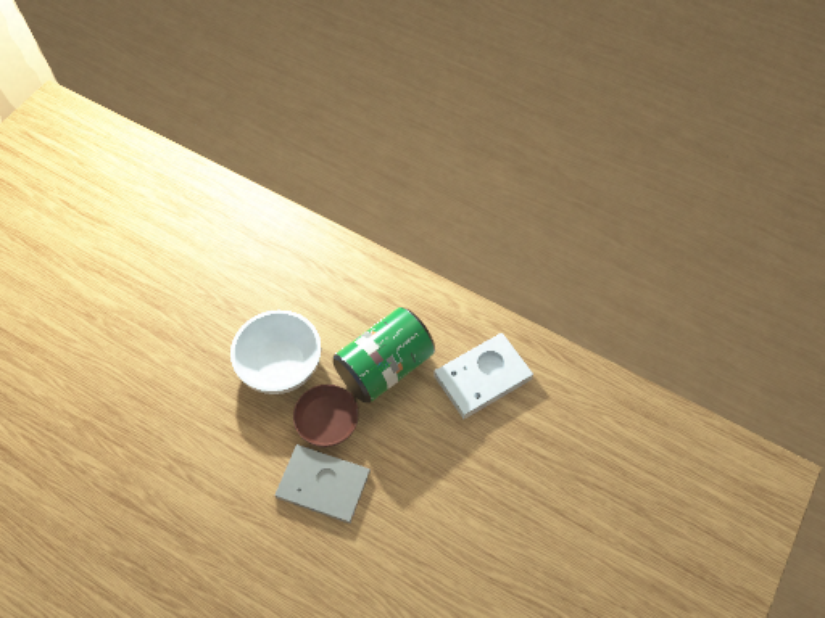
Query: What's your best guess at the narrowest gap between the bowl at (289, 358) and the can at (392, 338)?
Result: About 0.017 m.
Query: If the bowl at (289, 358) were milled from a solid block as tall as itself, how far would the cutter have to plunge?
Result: About 0.036 m.
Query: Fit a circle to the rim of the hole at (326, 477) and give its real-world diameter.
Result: About 0.023 m.
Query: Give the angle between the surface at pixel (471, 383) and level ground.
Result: About 0 degrees.
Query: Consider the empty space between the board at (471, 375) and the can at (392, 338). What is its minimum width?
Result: About 0.017 m.
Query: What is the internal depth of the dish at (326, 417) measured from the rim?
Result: About 0.016 m.
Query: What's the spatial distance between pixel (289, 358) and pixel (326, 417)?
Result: About 0.097 m.
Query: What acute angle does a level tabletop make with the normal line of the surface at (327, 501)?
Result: About 90 degrees.
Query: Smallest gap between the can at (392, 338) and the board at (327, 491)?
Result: About 0.074 m.
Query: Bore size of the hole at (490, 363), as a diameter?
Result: About 0.035 m.
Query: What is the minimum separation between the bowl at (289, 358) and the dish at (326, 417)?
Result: About 0.009 m.
